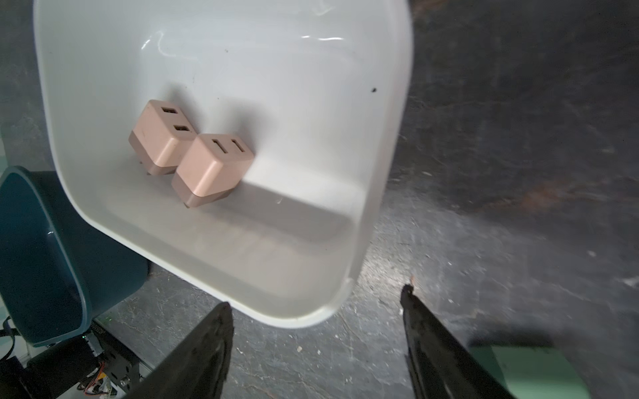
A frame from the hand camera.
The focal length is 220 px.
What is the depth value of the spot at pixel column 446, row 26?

approx. 11.9 centimeters

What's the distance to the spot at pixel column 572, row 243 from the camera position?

approx. 11.6 centimeters

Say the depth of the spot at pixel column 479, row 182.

approx. 12.6 centimeters

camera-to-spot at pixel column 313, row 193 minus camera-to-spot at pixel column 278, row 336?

approx. -4.5 centimeters

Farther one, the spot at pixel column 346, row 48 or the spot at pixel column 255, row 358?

the spot at pixel column 255, row 358

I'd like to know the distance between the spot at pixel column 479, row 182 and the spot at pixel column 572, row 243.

approx. 5.2 centimeters

